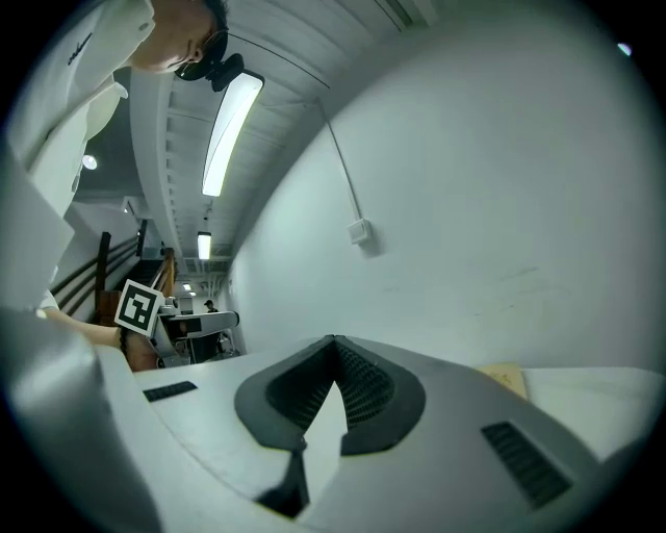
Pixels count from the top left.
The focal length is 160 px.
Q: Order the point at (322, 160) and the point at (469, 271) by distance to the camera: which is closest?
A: The point at (469, 271)
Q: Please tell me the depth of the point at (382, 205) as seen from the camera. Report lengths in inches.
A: 24.3 inches
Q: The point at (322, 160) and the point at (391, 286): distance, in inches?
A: 33.6 inches
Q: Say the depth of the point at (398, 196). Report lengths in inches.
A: 22.2 inches
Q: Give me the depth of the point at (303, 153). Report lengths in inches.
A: 41.5 inches
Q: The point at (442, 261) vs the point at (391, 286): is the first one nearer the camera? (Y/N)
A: Y
